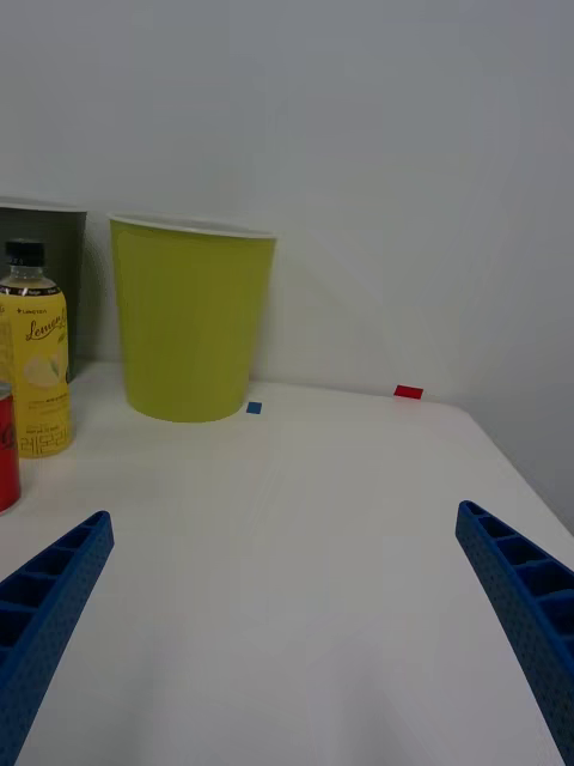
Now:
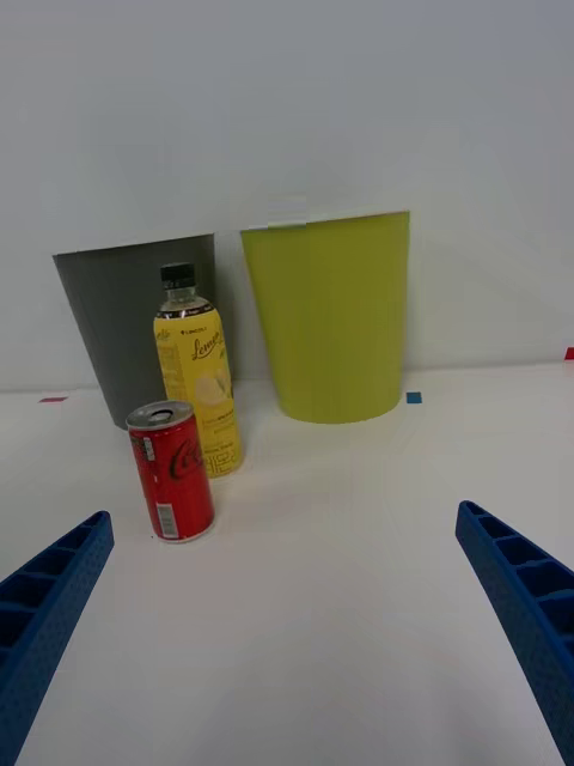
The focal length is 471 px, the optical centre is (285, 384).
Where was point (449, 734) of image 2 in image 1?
[172, 709]
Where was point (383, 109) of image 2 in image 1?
[272, 137]
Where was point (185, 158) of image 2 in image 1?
[70, 126]
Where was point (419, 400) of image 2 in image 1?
[258, 411]
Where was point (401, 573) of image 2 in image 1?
[182, 570]
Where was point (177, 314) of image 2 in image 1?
[17, 291]
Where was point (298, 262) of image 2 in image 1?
[158, 264]
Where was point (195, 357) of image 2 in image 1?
[29, 337]
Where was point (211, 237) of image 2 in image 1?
[83, 215]
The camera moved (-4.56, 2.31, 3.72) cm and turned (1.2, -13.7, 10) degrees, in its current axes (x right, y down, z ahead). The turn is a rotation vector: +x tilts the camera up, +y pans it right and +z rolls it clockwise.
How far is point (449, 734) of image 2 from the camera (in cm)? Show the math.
Same point in image 1: (172, 709)
Lens distortion: small
With the camera's turn undone = (172, 709) rotated by (-1.2, 13.7, -10) degrees = (344, 724)
Disparity in x = 344 - 449 = -105 px
Pixels from centre = 344 - 285 = 59 px
Depth = (focal length * move right - pixels from centre * move ahead) / disparity = (471 * (-4.56) - 59 * 3.72) / (-105) = (-2147.76 - 219.48) / (-105) = -2367.24 / (-105) = 22.5 cm
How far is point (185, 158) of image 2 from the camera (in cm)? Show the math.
Same point in image 1: (70, 126)
Lens distortion: small
With the camera's turn undone = (70, 126) rotated by (-1.2, 13.7, -10) degrees = (160, 187)
Disparity in y = 187 - 158 = 29 px
Pixels from centre = 187 - 384 = -197 px
Depth = (focal length * move down - pixels from centre * move ahead) / disparity = (471 * 2.31 - (-197) * 3.72) / 29 = (1088.01 - (-732.84)) / 29 = 1820.85 / 29 = 62.8 cm
